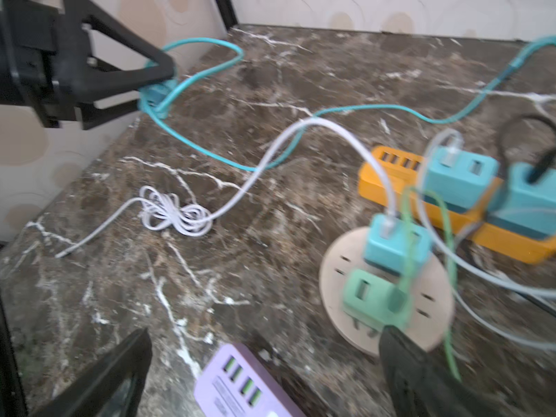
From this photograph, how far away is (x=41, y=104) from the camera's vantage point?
15.4 centimetres

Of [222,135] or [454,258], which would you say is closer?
[454,258]

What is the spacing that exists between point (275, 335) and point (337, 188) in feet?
0.557

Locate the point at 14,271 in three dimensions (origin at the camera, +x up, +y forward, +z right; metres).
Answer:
(-0.099, 0.366, -0.442)

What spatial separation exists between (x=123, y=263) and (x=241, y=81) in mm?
371

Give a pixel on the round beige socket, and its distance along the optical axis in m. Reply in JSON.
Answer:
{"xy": [339, 274], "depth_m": 0.214}

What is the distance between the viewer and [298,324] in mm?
229

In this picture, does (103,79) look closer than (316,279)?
Yes

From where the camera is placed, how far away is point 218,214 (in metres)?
0.302

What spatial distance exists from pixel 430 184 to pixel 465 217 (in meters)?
0.043

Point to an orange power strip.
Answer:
[380,179]

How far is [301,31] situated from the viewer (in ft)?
1.618

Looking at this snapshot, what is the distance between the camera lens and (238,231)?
29.5 centimetres

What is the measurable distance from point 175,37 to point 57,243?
0.501 m

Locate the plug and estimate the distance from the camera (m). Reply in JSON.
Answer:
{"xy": [155, 95], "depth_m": 0.197}

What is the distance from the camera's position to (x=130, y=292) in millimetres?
292

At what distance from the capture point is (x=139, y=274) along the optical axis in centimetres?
30.1

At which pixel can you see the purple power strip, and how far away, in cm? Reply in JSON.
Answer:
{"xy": [238, 383], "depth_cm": 19.1}

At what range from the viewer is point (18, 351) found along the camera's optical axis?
0.954 ft

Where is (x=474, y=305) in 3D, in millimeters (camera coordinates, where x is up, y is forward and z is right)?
(-76, 205, 163)

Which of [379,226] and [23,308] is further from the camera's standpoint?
[23,308]
